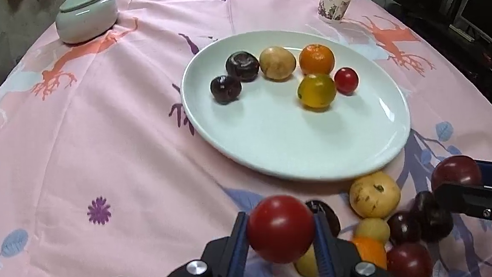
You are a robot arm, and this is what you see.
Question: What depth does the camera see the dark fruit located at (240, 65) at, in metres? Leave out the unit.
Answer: 0.293

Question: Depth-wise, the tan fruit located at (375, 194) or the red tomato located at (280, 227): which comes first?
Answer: red tomato

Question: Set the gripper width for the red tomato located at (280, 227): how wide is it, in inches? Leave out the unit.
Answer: 1.1

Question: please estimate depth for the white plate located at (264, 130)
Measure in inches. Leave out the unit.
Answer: 10.3

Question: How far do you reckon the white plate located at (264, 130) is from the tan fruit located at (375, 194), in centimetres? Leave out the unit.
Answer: 12.4

